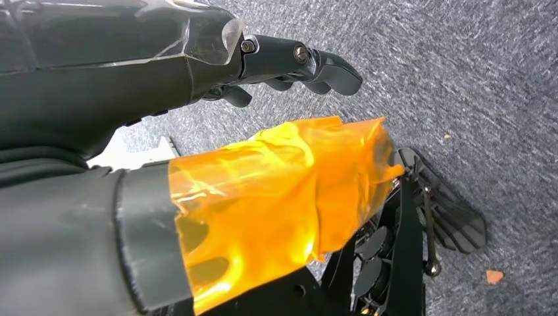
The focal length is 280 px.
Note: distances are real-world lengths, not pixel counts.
Q1. Can you estimate how far the spot at (x=527, y=123) is from the spot at (x=542, y=168)?
A1. The Euclidean distance from the spot at (x=542, y=168) to the spot at (x=527, y=123) measures 6.3 cm.

Q2. How far is the spot at (x=542, y=168) from me, looking through this camera?
A2. The spot at (x=542, y=168) sits 37.1 cm from the camera.

Q3. Tell me how far into the scene the spot at (x=527, y=123) sits, measured from the camera.
A3. Relative to the camera, the spot at (x=527, y=123) sits at a depth of 37.8 cm.

